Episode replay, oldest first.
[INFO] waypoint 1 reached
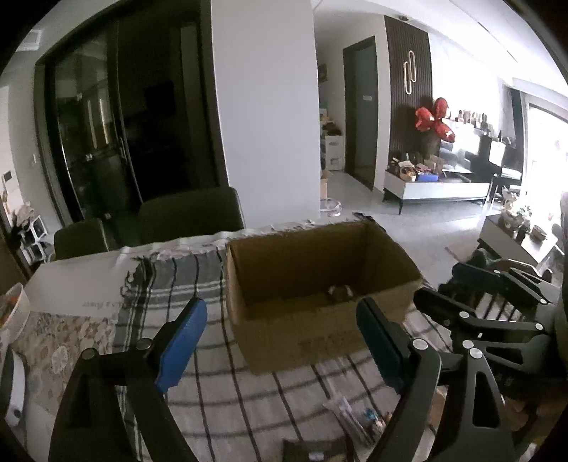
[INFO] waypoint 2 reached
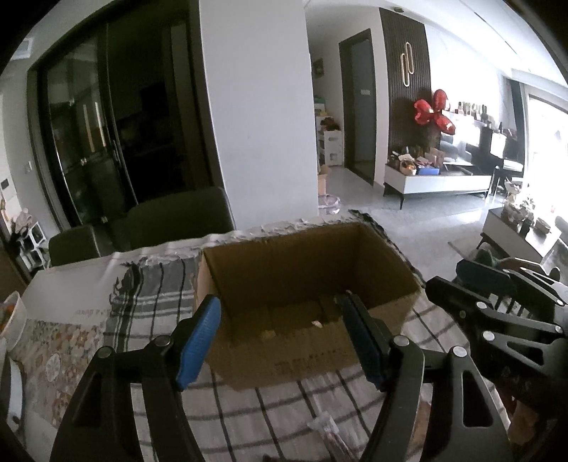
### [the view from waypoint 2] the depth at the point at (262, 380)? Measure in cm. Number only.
23.2

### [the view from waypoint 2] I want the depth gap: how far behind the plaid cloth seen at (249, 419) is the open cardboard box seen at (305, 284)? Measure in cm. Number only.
13.0

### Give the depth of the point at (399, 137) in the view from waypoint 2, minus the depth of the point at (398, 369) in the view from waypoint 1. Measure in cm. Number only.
191.2

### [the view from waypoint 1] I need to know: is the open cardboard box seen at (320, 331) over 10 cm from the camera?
Yep

